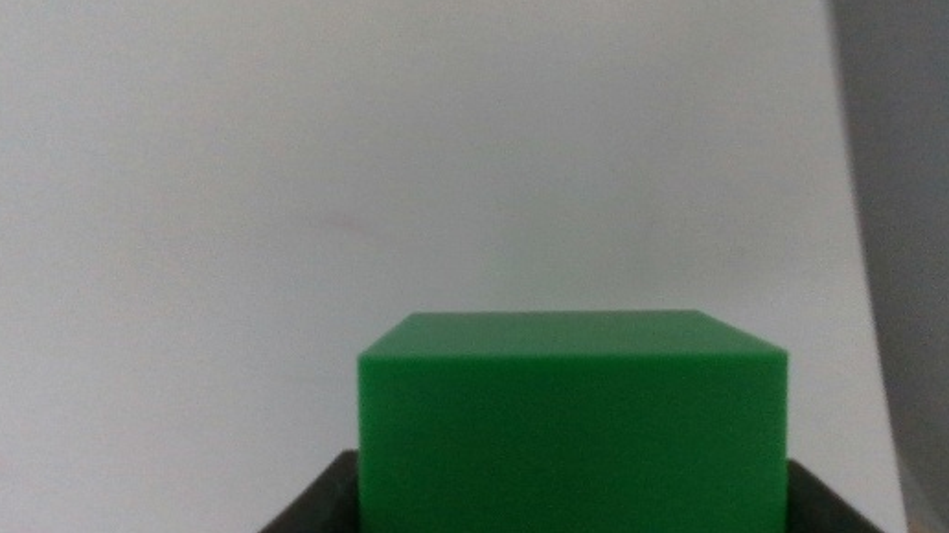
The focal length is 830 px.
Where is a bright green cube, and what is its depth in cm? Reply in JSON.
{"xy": [571, 469], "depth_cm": 9.6}
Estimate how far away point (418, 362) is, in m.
0.096
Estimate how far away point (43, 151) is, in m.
0.188
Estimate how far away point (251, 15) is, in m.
0.185
